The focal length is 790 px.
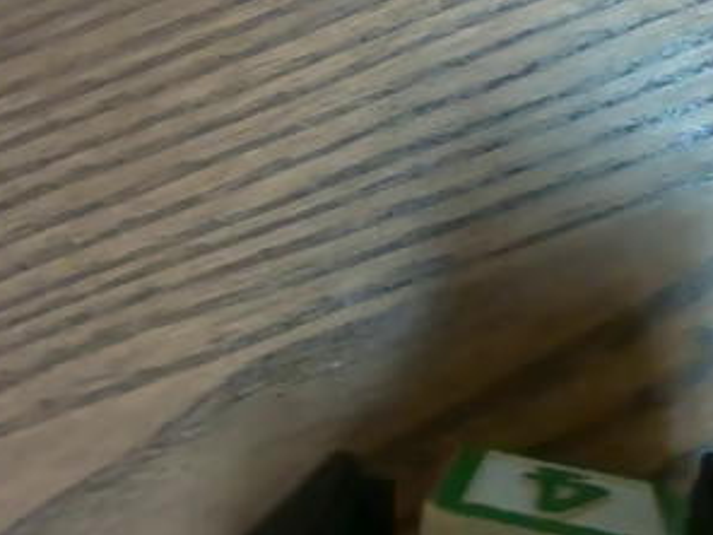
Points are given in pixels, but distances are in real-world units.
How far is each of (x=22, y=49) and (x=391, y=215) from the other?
0.212ft

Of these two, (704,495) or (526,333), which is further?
(526,333)

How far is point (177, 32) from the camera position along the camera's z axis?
0.124m

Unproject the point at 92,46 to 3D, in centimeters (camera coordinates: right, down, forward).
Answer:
(-4.0, -3.4, 12.8)

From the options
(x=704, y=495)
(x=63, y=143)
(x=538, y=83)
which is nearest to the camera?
(x=704, y=495)

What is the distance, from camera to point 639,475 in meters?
0.104

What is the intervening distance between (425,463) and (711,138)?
6.1 centimetres

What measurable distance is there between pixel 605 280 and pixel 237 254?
0.178 feet

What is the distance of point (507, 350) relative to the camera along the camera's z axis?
0.359 ft

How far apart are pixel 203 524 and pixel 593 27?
0.301ft

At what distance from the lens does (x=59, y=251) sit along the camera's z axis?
13.0 cm

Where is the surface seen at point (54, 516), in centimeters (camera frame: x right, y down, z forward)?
(-4.4, 3.7, 13.0)

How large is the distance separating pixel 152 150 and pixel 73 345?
0.032 metres

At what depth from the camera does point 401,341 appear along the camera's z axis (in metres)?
0.114

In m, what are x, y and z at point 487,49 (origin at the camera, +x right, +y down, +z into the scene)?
(0.019, -0.031, 0.110)

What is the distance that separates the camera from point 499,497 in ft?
0.287

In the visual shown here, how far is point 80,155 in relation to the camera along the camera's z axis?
0.129 meters

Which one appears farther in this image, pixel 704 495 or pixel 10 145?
pixel 10 145

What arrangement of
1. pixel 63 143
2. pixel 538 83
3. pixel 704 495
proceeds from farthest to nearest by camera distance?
pixel 63 143
pixel 538 83
pixel 704 495

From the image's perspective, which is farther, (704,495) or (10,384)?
(10,384)

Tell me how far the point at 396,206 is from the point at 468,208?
11mm

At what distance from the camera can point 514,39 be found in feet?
0.358

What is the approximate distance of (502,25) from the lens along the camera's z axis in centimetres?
10.9
